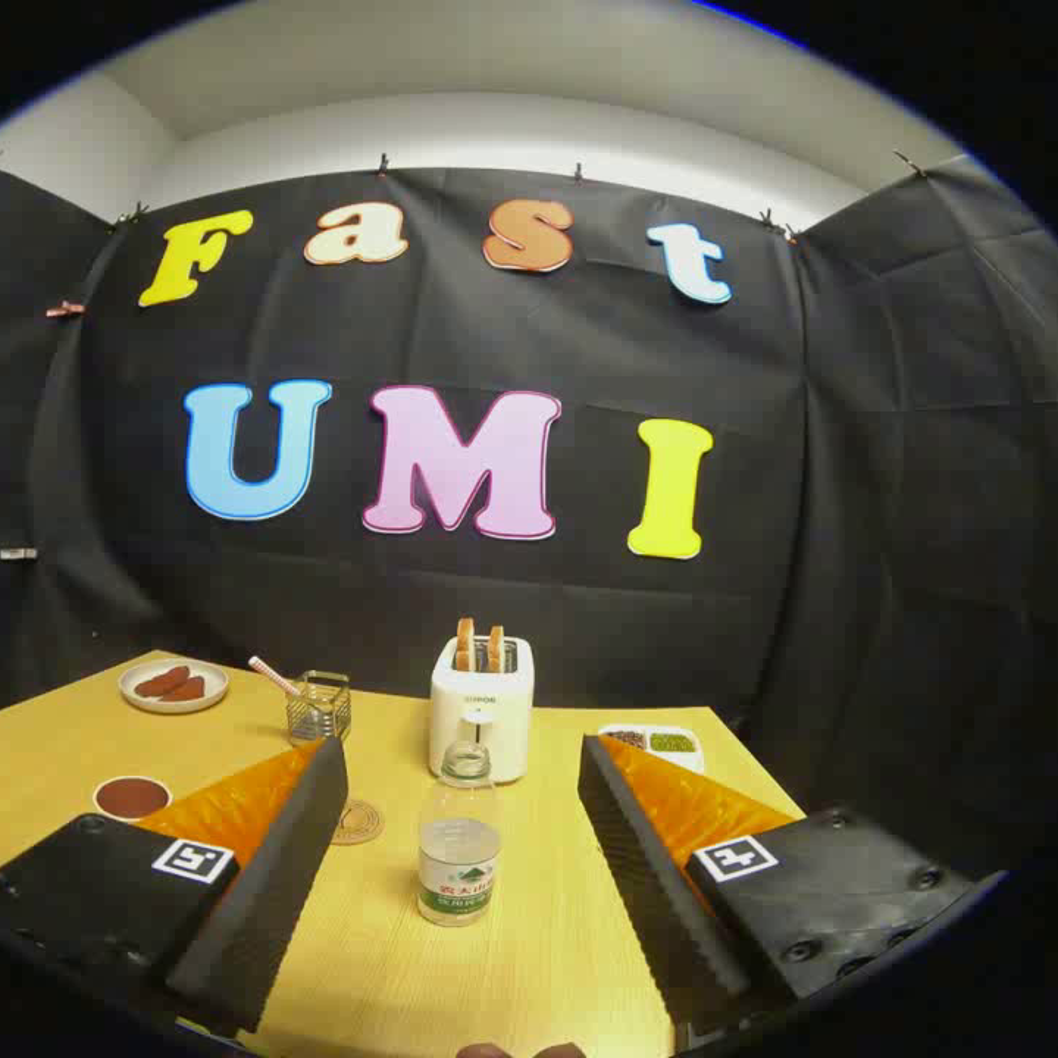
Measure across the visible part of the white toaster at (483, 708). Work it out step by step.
Physical span: about 11.4 cm
Edges: (431, 706), (531, 711)
Span in pixels = sqrt((531 - 431)^2 + (711 - 706)^2) = 100 px
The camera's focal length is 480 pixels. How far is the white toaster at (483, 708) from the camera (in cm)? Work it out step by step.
Depth = focal length * physical span / span in pixels = 480 * 11.4 / 100 = 54.7 cm
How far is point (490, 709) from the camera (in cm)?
50.9
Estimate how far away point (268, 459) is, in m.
0.861
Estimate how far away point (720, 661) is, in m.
0.869
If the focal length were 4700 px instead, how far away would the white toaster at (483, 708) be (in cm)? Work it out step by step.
Depth = focal length * physical span / span in pixels = 4700 * 11.4 / 100 = 535.8 cm
